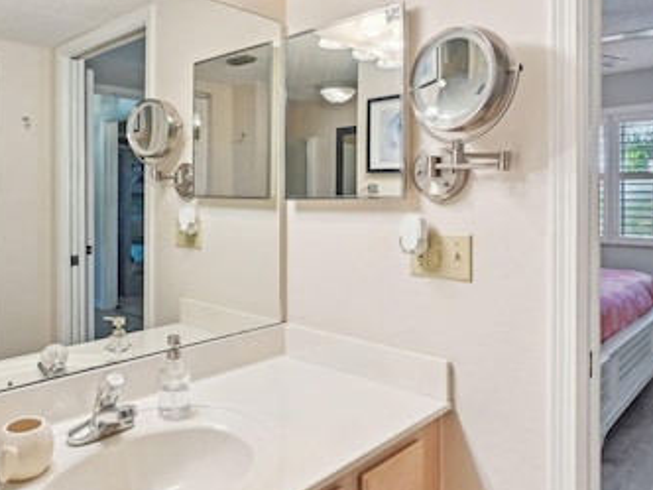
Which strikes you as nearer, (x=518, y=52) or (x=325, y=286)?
(x=518, y=52)

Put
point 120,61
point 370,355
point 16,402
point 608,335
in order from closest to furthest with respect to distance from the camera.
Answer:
point 16,402 → point 120,61 → point 370,355 → point 608,335

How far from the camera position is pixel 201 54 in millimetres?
1579

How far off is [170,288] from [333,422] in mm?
588

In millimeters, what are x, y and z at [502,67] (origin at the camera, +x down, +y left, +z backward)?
(-407, -390, -1310)

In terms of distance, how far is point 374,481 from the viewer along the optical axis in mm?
1227

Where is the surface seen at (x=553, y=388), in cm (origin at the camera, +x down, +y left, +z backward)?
(31, -49, -136)

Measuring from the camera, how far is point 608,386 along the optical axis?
3.18 metres

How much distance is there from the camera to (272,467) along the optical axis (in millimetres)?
1112

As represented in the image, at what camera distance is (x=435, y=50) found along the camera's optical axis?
4.57ft

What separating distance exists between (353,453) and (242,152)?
3.16 ft

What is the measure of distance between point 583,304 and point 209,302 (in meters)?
0.97

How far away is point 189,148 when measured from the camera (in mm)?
1602

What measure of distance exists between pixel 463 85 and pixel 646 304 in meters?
3.26

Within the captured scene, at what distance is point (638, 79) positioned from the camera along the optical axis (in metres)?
5.35

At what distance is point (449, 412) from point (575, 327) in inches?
15.2

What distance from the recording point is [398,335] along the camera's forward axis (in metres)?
1.59

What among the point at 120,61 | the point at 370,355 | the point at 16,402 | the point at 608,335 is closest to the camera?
the point at 16,402

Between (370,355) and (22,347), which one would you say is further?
(370,355)

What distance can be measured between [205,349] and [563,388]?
35.5 inches

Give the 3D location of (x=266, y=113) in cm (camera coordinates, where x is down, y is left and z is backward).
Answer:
(-44, 20, -179)

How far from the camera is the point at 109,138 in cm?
137

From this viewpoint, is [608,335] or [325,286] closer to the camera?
[325,286]
